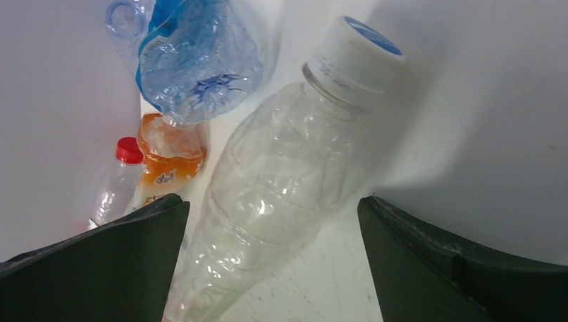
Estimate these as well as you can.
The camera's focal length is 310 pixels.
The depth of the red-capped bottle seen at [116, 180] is 36cm.
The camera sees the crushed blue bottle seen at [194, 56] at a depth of 18cm.
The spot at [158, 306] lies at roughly 11cm from the camera.
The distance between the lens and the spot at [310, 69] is 12cm.
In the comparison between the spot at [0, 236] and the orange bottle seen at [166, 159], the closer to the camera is the orange bottle seen at [166, 159].
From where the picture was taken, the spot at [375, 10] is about 13cm away.
